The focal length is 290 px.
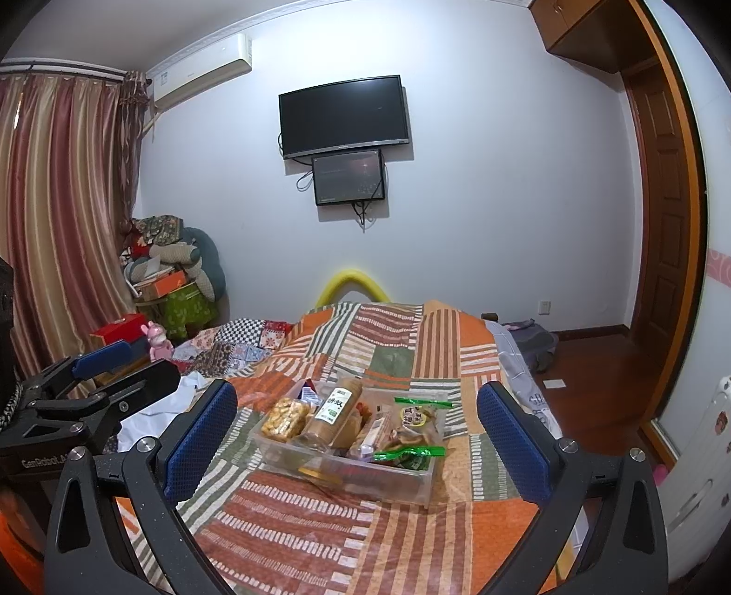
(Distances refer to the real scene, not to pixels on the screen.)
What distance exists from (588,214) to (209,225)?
8.330 ft

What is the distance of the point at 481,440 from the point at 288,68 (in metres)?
2.03

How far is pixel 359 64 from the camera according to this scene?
51.27 inches

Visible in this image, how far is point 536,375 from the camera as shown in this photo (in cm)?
138.3

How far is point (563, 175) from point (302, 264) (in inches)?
68.83

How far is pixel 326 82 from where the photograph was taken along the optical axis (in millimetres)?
1362

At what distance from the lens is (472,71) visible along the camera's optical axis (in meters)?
1.23

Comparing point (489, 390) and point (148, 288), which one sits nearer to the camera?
point (489, 390)

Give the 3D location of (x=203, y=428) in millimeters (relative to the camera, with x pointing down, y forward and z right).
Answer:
(41, 73, -51)

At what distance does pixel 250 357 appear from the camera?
1.09m

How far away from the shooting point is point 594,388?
3.832 feet

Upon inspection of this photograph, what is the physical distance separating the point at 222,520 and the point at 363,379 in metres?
0.47

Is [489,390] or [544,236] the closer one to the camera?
[489,390]

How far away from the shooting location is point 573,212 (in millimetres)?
1414

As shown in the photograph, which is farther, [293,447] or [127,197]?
[127,197]

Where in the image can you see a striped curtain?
[52, 219]

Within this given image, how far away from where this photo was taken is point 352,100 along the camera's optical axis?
1.33 metres

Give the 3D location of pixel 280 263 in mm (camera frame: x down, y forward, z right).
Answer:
(-218, 1750, -530)
